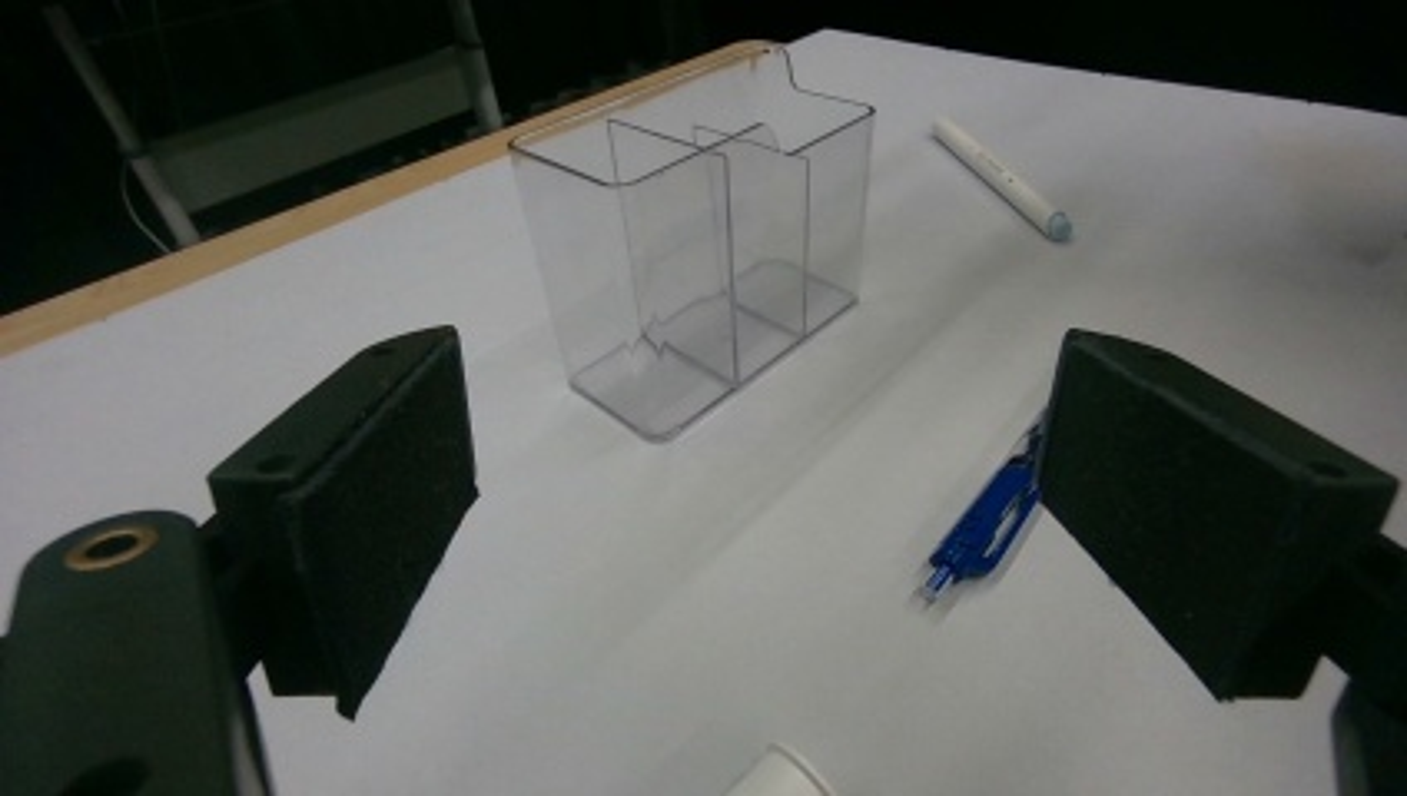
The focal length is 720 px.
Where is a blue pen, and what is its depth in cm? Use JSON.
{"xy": [963, 558], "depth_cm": 21.0}
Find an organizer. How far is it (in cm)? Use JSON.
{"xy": [691, 187], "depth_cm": 22.0}
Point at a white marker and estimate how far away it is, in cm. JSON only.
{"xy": [1046, 220], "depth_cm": 35.3}
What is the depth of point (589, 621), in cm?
21.4
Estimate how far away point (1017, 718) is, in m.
0.183
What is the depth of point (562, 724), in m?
0.191
